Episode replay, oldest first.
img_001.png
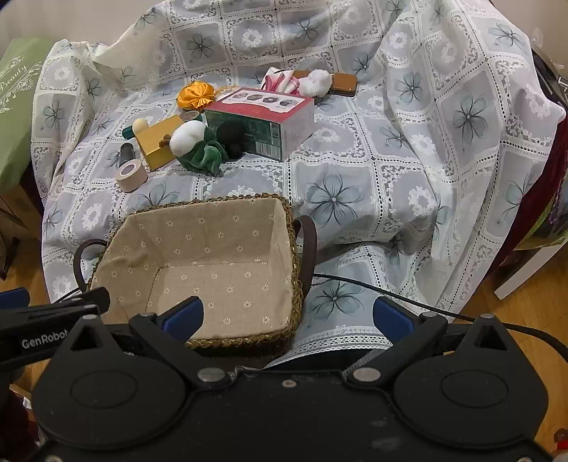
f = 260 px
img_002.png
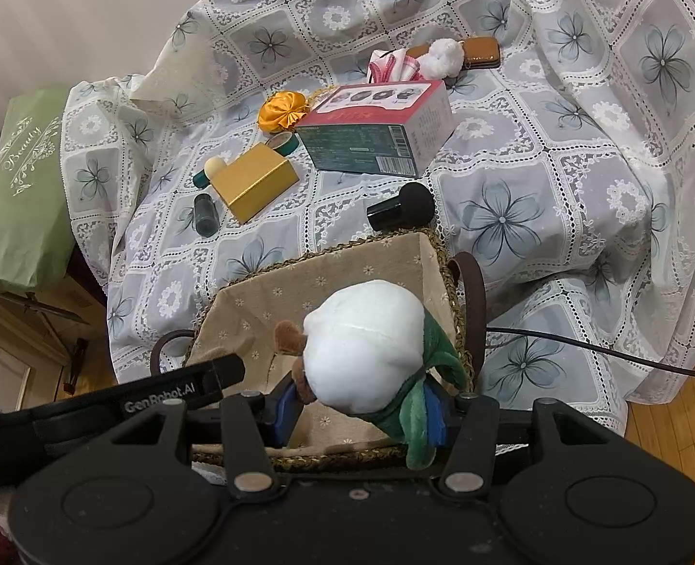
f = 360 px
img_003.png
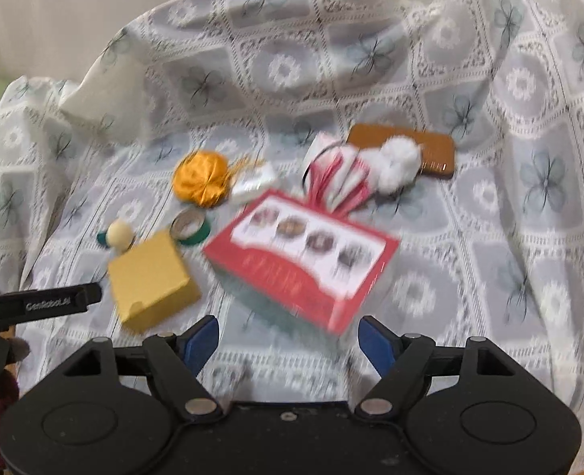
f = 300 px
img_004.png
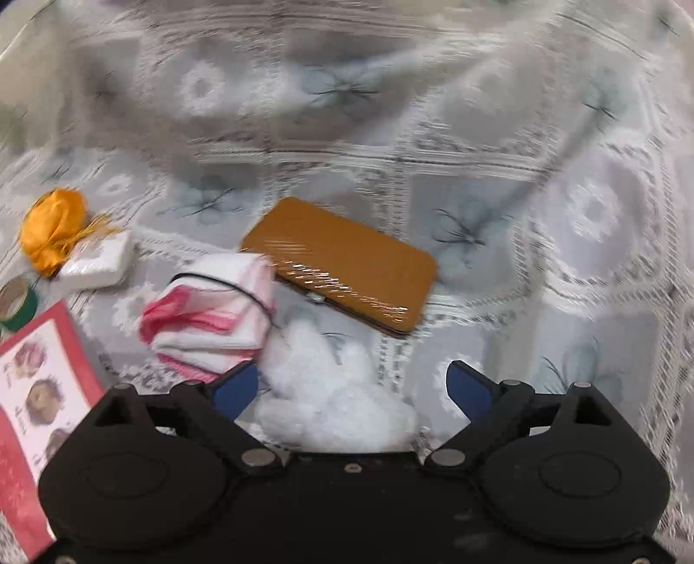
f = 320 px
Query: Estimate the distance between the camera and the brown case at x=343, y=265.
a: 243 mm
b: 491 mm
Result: a
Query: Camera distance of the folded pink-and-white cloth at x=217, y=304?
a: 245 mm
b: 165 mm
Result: b
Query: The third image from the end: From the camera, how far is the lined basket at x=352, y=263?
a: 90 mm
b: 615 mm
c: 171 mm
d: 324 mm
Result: d
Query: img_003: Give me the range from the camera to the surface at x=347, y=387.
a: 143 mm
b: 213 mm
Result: b
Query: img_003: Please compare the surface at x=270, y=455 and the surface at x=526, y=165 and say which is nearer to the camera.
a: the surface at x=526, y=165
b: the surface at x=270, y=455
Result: b
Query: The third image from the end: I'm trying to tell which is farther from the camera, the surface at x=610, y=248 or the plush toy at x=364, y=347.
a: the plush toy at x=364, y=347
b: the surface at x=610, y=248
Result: b
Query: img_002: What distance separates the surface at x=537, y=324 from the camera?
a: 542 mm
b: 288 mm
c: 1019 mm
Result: b
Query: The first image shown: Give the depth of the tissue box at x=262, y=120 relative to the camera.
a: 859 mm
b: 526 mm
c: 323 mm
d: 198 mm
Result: c
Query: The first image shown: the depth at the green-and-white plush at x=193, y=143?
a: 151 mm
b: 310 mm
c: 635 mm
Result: b
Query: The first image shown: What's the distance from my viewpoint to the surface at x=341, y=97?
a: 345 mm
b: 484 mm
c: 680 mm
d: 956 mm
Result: b
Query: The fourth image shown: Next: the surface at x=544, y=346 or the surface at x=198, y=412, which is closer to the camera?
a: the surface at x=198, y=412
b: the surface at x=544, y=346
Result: a
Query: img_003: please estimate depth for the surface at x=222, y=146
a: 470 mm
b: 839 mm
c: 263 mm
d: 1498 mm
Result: a
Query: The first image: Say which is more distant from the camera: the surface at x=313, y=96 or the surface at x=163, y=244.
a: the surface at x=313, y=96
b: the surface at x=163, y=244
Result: a
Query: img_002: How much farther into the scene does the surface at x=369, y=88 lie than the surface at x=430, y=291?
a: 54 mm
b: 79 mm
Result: b
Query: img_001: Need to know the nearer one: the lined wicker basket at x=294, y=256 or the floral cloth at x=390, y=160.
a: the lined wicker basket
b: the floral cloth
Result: a
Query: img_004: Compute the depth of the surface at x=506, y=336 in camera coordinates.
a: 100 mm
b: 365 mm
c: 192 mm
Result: c
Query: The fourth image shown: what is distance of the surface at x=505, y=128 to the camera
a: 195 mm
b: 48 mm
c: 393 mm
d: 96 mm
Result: a
